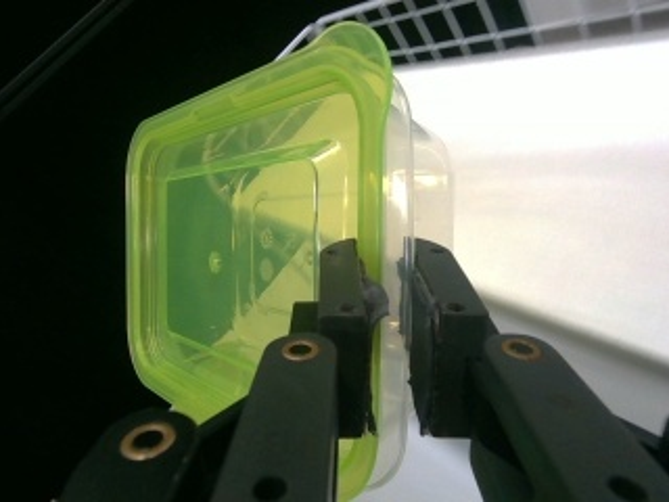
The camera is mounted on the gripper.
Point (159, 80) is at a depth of 106.6cm.
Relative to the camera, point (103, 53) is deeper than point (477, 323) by 90.7cm.
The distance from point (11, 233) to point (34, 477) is 60.6cm.
